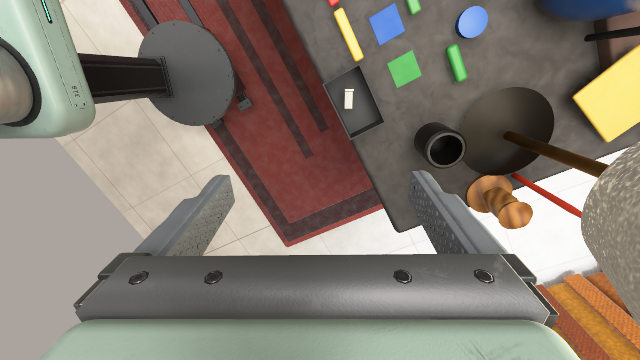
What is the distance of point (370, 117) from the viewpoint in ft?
2.065

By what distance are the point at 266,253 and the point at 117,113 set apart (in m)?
1.183

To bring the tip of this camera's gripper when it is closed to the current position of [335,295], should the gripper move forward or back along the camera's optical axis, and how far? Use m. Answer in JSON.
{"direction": "back", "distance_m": 0.100}

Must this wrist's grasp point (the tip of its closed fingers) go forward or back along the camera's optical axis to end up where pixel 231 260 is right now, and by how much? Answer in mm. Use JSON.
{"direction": "back", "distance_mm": 88}

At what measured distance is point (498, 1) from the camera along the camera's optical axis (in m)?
0.526

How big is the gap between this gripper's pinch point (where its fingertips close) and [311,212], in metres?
1.391

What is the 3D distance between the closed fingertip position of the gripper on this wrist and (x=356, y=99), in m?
0.501

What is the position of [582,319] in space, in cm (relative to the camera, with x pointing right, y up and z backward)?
(136.5, -72.5, -135.0)

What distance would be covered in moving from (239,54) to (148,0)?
46.0 centimetres

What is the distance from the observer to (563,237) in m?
1.498

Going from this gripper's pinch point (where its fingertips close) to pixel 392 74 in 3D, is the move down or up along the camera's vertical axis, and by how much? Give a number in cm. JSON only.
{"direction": "up", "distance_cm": 24.4}

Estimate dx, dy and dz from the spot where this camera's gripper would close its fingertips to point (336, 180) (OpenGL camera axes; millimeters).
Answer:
(92, 1, -1286)

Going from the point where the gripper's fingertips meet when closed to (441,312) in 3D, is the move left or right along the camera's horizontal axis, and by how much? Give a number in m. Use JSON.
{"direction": "right", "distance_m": 0.027}

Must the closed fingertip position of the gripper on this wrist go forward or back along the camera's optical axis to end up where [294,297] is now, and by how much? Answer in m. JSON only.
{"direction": "back", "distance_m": 0.100}

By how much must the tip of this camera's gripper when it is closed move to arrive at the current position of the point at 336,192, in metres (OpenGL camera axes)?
(0.094, -0.067, -1.314)

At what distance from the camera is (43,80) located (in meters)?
0.467

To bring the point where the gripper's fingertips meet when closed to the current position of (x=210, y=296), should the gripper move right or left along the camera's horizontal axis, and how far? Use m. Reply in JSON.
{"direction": "left", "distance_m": 0.027}

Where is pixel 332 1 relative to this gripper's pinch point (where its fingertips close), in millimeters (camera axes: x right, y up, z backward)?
(26, 374, -374)

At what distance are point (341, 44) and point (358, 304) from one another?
0.616m

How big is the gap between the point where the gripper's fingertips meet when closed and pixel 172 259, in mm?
99
